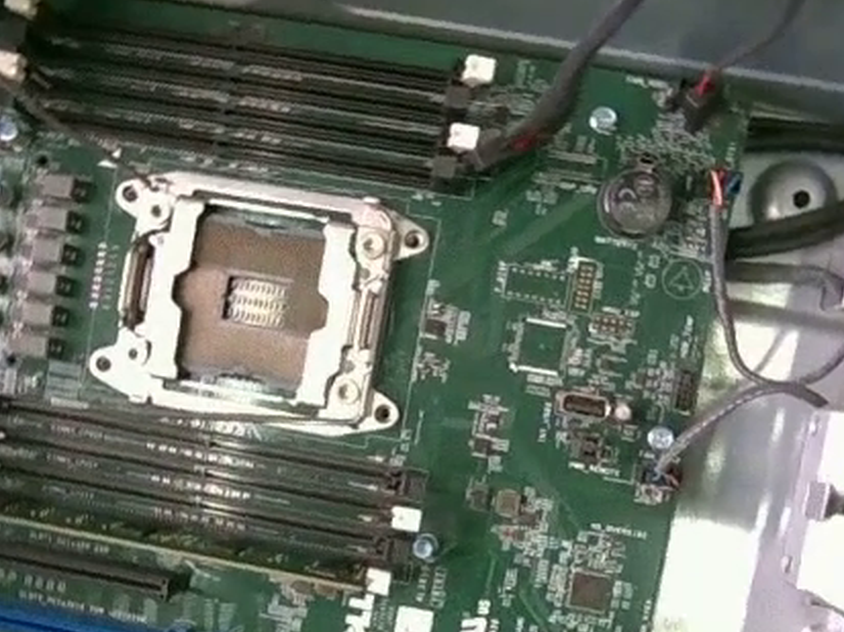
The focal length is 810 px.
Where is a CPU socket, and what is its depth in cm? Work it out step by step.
Location: (252, 313)
Opposite edges: (123, 283), (384, 322)
Size in the image = sqrt((384 - 123)^2 + (322 - 283)^2) = 264 px
Actual size: about 8.5 cm
Depth = focal length * actual size / size in the image = 810 * 8.5 / 264 = 26.1 cm
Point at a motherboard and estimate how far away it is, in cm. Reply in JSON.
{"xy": [217, 405], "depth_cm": 26.1}
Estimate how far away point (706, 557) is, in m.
0.262
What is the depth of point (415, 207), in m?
0.256
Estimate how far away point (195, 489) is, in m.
0.263
